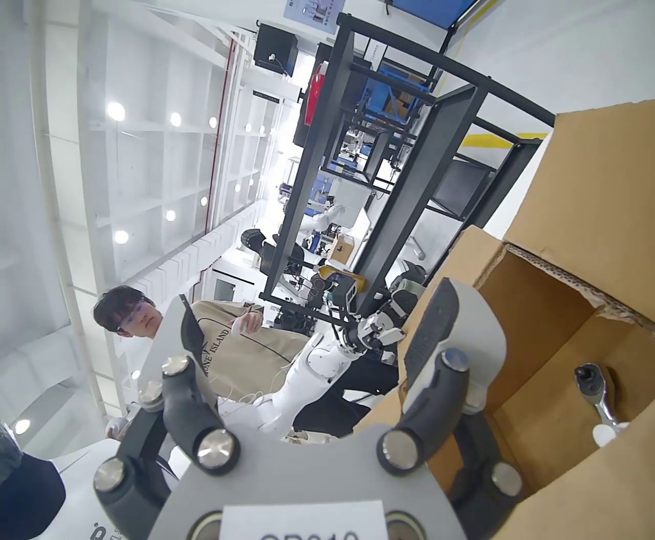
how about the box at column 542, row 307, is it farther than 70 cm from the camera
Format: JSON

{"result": false}

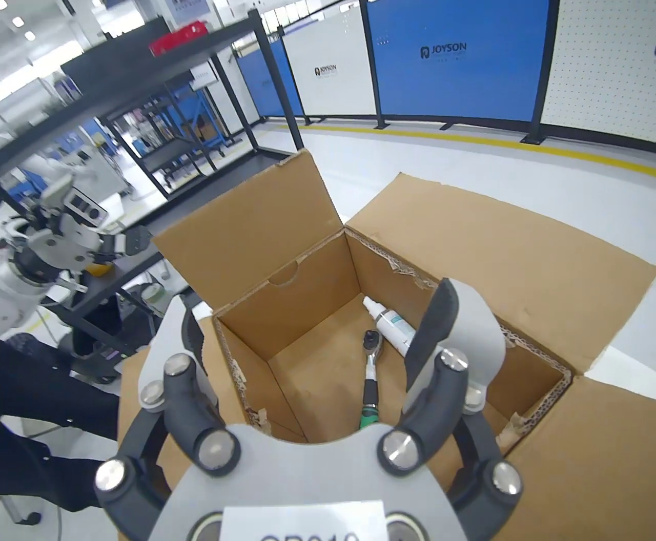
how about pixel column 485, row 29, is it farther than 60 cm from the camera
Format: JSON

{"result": true}

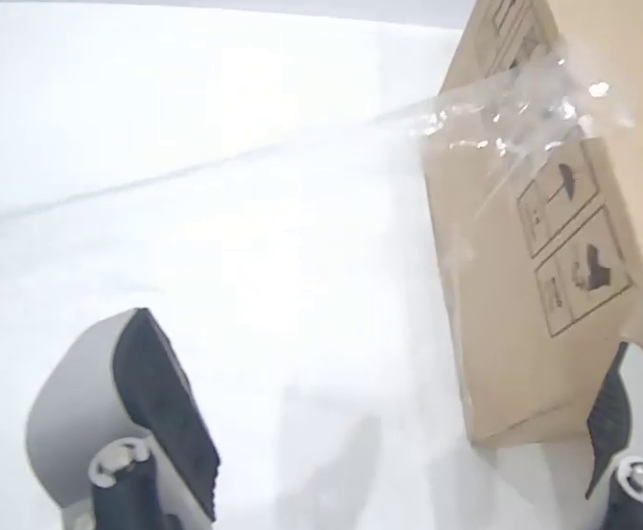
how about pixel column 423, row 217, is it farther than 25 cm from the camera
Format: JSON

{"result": true}

